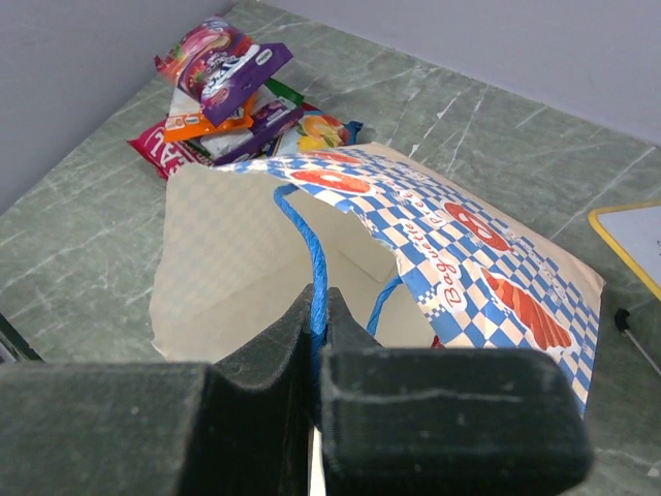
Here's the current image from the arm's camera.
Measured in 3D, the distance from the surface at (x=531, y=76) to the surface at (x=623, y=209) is 27.6cm.
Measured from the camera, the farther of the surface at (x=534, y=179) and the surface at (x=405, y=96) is the surface at (x=405, y=96).
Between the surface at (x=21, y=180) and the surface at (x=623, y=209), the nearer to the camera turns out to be the surface at (x=623, y=209).
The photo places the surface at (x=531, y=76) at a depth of 58.7cm.
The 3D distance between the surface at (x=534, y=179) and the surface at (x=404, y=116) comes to 21.2cm.
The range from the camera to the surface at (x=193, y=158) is 58.1cm.
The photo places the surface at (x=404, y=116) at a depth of 62.5cm.
